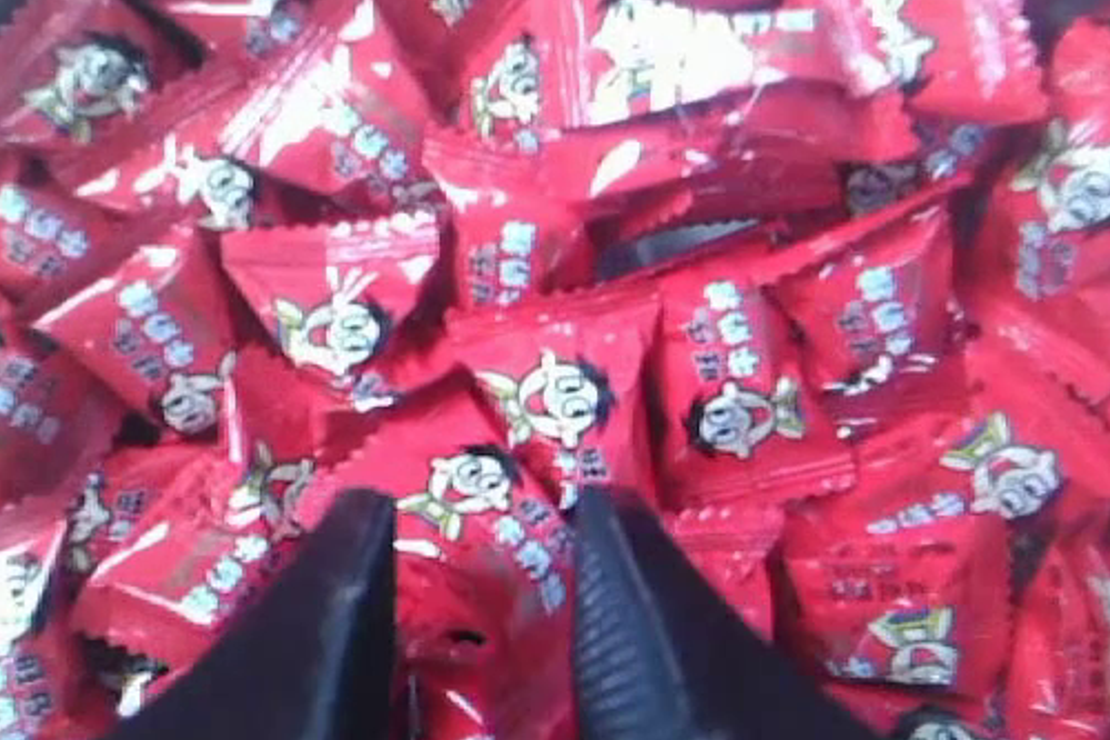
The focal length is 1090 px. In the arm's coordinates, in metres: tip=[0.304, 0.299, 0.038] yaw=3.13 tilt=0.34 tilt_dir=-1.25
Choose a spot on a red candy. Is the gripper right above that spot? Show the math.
Red candy: at (147, 321)
Spot straight below the gripper: (504, 514)
Gap right in the image: about -0.051 m
Gap up in the image: about 0.022 m
Image right, in the arm's axes = (cos(yaw), sin(yaw)) = (cos(3.13), sin(3.13)) = (-1.000, 0.012)
Image up, in the arm's axes = (-sin(yaw), cos(yaw)) = (-0.012, -1.000)
Move = gap right * image right + gap up * image up = -0.051 * (-1.000, 0.012) + 0.022 * (-0.012, -1.000) = (0.051, -0.023) m
New position = tip + move = (0.304, 0.299) + (0.051, -0.023) = (0.355, 0.276) m
Length of the move = sqrt(0.051^2 + (-0.023)^2) = 0.056 m
Lined up (within 0.02 m)? 0.056 >= 0.02, so no
